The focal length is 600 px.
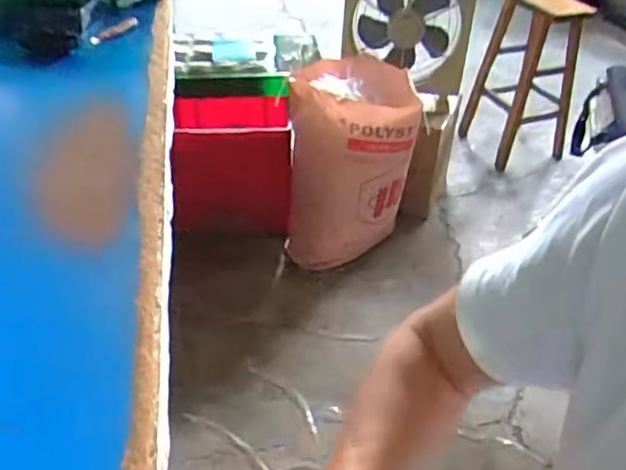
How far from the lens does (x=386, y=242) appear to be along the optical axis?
67.54 inches

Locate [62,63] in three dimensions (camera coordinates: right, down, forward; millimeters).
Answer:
(-457, -314, 1104)

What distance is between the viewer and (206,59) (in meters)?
1.743

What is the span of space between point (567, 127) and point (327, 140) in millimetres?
1049

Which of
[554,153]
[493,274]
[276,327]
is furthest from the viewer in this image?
[554,153]

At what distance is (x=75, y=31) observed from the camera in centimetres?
122.1

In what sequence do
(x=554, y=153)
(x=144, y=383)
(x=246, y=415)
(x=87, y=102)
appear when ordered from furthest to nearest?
1. (x=554, y=153)
2. (x=246, y=415)
3. (x=87, y=102)
4. (x=144, y=383)

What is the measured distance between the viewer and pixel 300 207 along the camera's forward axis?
1539 millimetres

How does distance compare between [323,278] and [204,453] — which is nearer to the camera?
[204,453]

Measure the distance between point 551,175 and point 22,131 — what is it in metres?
1.597

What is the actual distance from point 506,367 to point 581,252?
0.093 m

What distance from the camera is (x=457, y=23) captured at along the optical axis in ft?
5.326

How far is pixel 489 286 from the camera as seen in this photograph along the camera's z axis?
0.379 metres

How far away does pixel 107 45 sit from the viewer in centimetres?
115.9

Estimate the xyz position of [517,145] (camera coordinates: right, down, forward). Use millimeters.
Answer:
(694, -304, 2047)

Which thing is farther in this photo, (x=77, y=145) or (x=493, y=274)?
(x=77, y=145)

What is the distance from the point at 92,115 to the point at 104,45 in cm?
14.0

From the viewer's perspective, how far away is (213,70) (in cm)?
172.2

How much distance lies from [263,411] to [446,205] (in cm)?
90.6

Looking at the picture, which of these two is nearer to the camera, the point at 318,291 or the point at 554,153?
the point at 318,291

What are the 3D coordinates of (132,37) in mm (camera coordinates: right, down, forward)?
(-348, -382, 1170)

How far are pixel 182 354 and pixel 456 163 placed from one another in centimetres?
116.0

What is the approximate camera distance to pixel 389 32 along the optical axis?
1580 mm
